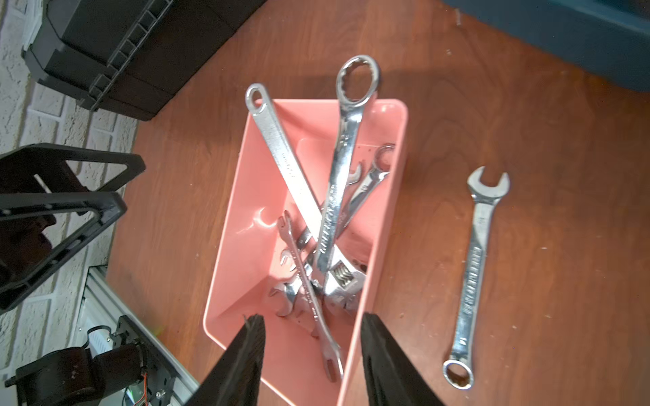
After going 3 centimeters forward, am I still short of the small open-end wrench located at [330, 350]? yes
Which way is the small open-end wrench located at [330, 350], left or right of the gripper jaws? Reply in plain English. Right.
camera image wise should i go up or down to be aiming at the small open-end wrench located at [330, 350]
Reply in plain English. Down, in the camera frame.
